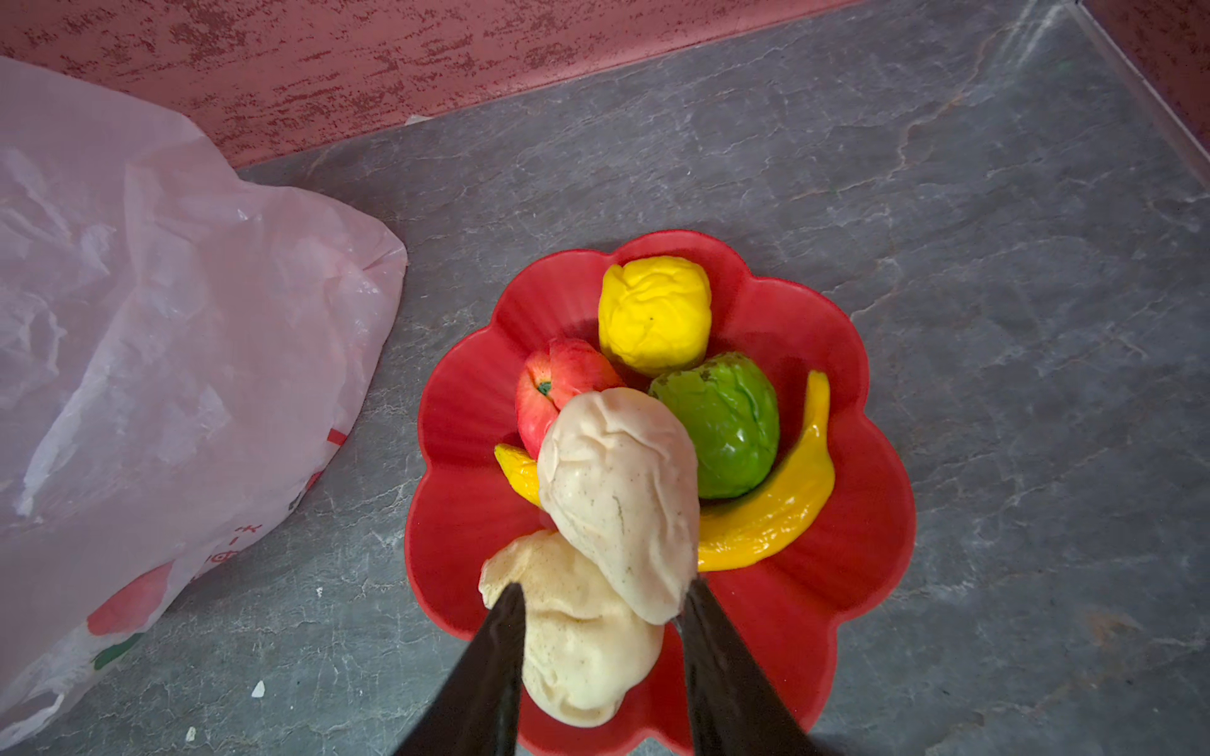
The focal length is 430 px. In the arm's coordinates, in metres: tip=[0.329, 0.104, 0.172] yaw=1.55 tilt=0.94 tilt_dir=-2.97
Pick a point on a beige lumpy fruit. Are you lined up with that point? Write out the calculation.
Beige lumpy fruit: at (590, 644)
Where the gripper would land if lowered vertically: (642, 600)
Error right in the picture ≈ -0.024 m
Error up in the picture ≈ -0.014 m
Picture right, in the arm's axes = (cos(yaw), sin(yaw)) = (cos(1.55), sin(1.55)) = (0.021, 1.000)
Picture up, in the arm's axes = (-sin(yaw), cos(yaw)) = (-1.000, 0.021)
Move = error right × picture right + error up × picture up = -0.024 × (0.021, 1.000) + (-0.014) × (-1.000, 0.021) = (0.013, -0.024) m
New position = tip + move = (0.329, 0.104) + (0.013, -0.024) = (0.342, 0.080) m
Length of the move = √(0.013² + (-0.024)²) = 0.027 m
Lined up (within 0.02 m)? 0.027 ≥ 0.02, so no
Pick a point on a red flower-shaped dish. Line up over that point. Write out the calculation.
Red flower-shaped dish: at (788, 600)
Where the gripper would land if lowered vertically: (642, 600)
Error right in the picture ≈ 0.058 m
Error up in the picture ≈ -0.002 m
Picture right, in the arm's axes = (cos(yaw), sin(yaw)) = (cos(1.55), sin(1.55)) = (0.021, 1.000)
Picture up, in the arm's axes = (-sin(yaw), cos(yaw)) = (-1.000, 0.021)
Move = error right × picture right + error up × picture up = 0.058 × (0.021, 1.000) + (-0.002) × (-1.000, 0.021) = (0.003, 0.058) m
New position = tip + move = (0.329, 0.104) + (0.003, 0.058) = (0.332, 0.162) m
Length of the move = √(0.003² + 0.058²) = 0.058 m
Already lined up (within 0.02 m)? 0.058 ≥ 0.02, so no
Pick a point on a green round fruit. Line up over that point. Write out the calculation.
Green round fruit: at (720, 397)
Where the gripper would land if lowered vertically: (642, 600)
Error right in the picture ≈ 0.038 m
Error up in the picture ≈ 0.078 m
Picture right, in the arm's axes = (cos(yaw), sin(yaw)) = (cos(1.55), sin(1.55)) = (0.021, 1.000)
Picture up, in the arm's axes = (-sin(yaw), cos(yaw)) = (-1.000, 0.021)
Move = error right × picture right + error up × picture up = 0.038 × (0.021, 1.000) + 0.078 × (-1.000, 0.021) = (-0.077, 0.040) m
New position = tip + move = (0.329, 0.104) + (-0.077, 0.040) = (0.252, 0.144) m
Length of the move = √((-0.077)² + 0.040²) = 0.087 m
Already lined up (within 0.02 m)? 0.087 ≥ 0.02, so no
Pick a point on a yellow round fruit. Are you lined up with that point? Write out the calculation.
Yellow round fruit: at (653, 313)
Where the gripper would land if lowered vertically: (642, 600)
Error right in the picture ≈ 0.010 m
Error up in the picture ≈ 0.123 m
Picture right, in the arm's axes = (cos(yaw), sin(yaw)) = (cos(1.55), sin(1.55)) = (0.021, 1.000)
Picture up, in the arm's axes = (-sin(yaw), cos(yaw)) = (-1.000, 0.021)
Move = error right × picture right + error up × picture up = 0.010 × (0.021, 1.000) + 0.123 × (-1.000, 0.021) = (-0.123, 0.013) m
New position = tip + move = (0.329, 0.104) + (-0.123, 0.013) = (0.206, 0.117) m
Length of the move = √((-0.123)² + 0.013²) = 0.124 m
Lined up (within 0.02 m)? 0.124 ≥ 0.02, so no
